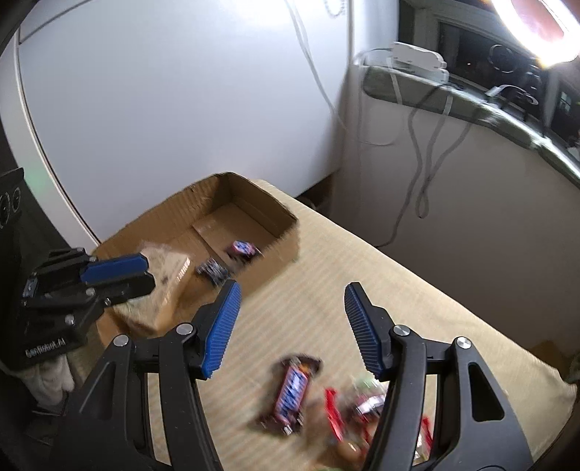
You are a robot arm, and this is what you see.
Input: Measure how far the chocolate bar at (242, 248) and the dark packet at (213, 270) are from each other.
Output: 70 mm
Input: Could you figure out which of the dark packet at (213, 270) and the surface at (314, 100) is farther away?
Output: The surface at (314, 100)
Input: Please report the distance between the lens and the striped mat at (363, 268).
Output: 270 mm
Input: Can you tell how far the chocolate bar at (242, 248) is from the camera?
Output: 220 mm
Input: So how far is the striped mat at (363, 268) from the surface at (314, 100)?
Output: 372 mm
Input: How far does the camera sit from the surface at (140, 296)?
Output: 126 mm
